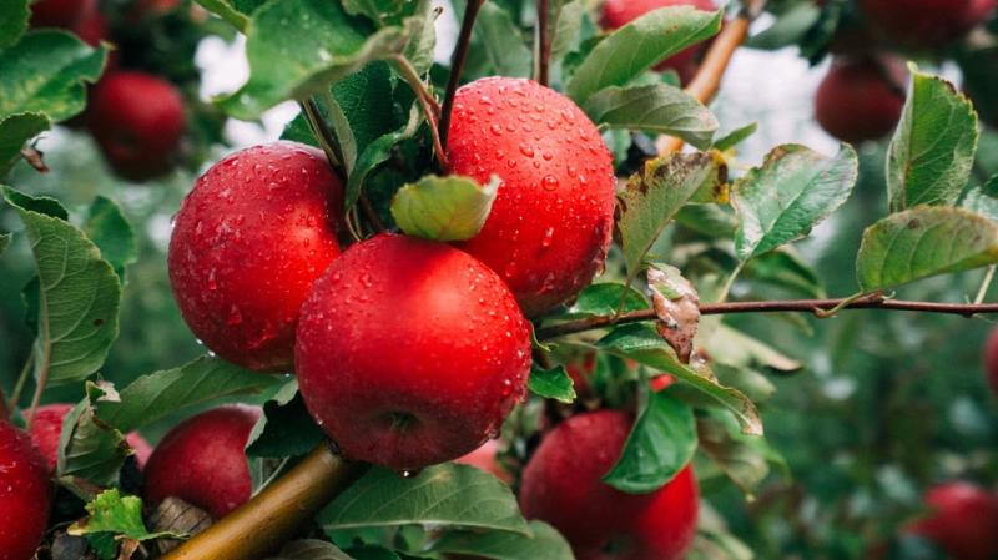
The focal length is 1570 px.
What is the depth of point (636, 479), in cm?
62.9
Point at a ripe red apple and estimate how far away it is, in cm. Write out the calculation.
Location: (535, 187)
Edges: (503, 77), (568, 297)
Size in pixels = √((568 − 503)² + (297 − 77)²) = 229 px
Real size ≈ 7.7 cm
Depth = focal length × real size ÷ size in pixels = 1570 × 7.7 ÷ 229 = 52.8 cm
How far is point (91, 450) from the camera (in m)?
0.56
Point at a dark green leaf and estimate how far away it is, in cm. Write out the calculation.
Location: (931, 145)
Edges: (920, 203), (944, 80)
Size in pixels = √((944 − 920)² + (203 − 80)²) = 125 px
Real size ≈ 4.4 cm
Depth = focal length × real size ÷ size in pixels = 1570 × 4.4 ÷ 125 = 55.3 cm
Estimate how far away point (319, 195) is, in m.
0.52
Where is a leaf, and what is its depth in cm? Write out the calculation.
Location: (427, 502)
Edges: (317, 516), (514, 499)
Size in pixels = √((514 − 317)² + (516 − 499)²) = 198 px
Real size ≈ 7.3 cm
Depth = focal length × real size ÷ size in pixels = 1570 × 7.3 ÷ 198 = 57.9 cm
